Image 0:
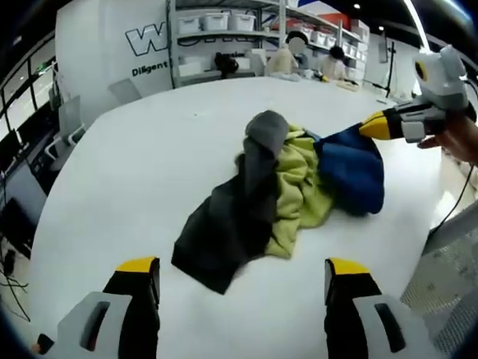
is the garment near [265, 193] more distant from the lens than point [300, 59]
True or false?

false

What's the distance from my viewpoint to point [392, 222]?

17.8 cm

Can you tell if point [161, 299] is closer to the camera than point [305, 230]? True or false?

true

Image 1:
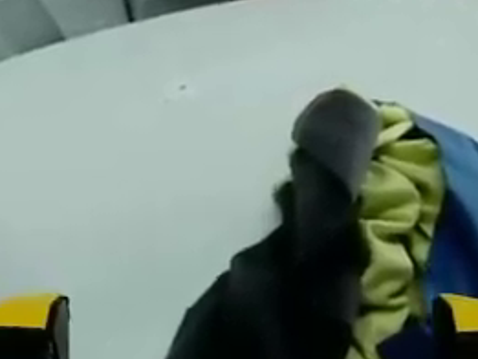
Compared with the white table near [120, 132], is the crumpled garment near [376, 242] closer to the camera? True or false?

true

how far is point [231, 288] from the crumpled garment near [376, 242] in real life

8.6 cm

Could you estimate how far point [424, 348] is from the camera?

16.3 cm

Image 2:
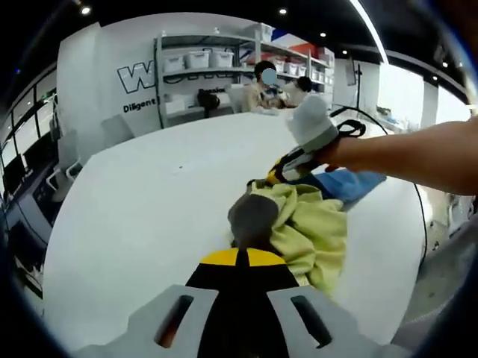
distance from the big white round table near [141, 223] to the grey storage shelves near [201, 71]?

203.9 cm

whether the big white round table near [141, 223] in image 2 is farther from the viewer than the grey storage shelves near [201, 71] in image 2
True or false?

false

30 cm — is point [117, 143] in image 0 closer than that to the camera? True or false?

false

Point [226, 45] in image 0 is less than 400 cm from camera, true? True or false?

true

